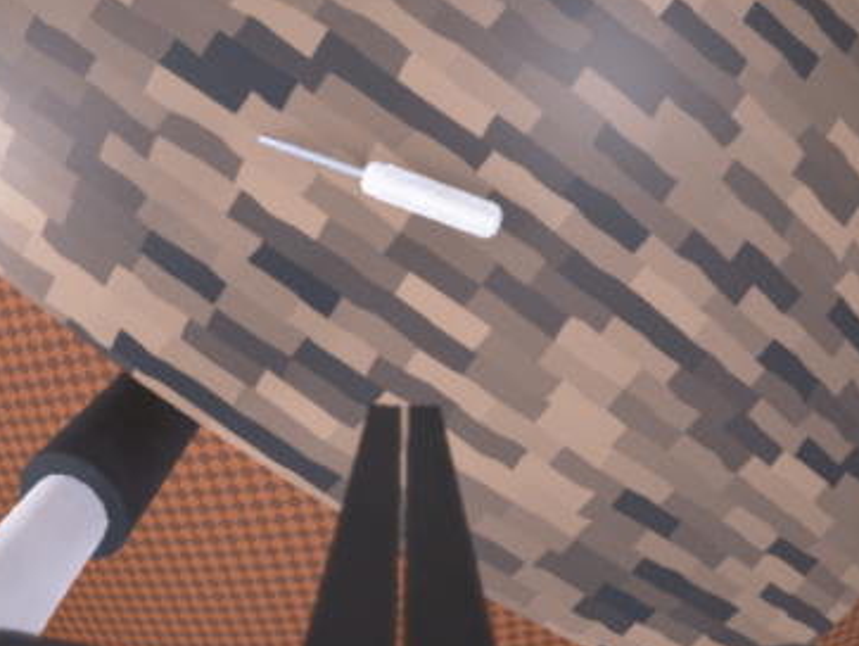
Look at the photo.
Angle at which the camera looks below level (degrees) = 72
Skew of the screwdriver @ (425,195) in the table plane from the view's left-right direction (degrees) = 21
